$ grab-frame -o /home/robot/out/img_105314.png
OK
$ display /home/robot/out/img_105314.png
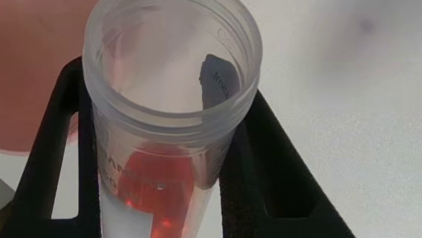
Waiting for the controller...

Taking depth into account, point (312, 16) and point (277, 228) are 18.2 cm apart.
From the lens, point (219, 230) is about 31.6 cm away.
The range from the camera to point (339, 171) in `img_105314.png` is 27.3 cm.
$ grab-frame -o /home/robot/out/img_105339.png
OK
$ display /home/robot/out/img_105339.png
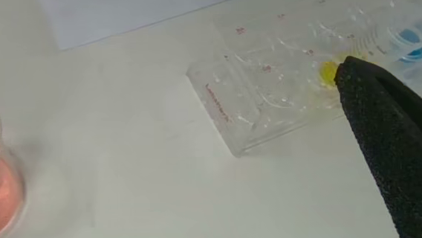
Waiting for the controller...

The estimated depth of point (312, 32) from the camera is 41.1 cm.
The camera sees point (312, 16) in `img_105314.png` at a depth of 24.5 cm.
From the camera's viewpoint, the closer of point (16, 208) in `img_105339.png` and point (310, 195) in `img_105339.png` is point (16, 208) in `img_105339.png`.
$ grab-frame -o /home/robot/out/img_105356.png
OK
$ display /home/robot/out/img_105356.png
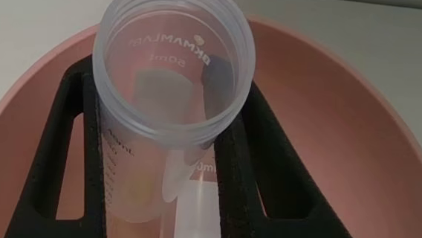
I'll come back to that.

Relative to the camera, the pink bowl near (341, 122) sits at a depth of 18.7 cm.
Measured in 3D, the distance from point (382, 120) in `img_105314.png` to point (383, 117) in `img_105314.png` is 0.2 cm.
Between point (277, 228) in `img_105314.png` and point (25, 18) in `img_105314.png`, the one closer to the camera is point (277, 228) in `img_105314.png`.
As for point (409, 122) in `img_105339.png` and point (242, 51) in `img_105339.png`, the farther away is point (242, 51) in `img_105339.png`.
